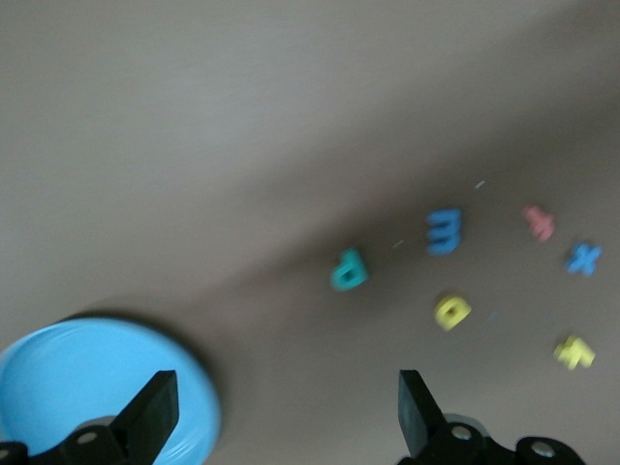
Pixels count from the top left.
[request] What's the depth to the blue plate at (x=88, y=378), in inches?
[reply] ~13.8 inches
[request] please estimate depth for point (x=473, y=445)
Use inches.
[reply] ~3.9 inches
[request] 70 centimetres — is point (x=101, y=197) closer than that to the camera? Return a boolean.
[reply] True
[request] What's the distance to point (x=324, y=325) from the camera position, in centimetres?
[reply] ~35.2 centimetres
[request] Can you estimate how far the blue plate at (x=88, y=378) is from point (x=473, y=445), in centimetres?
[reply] ~36.6 centimetres
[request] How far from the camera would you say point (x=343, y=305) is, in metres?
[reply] ~0.348 metres
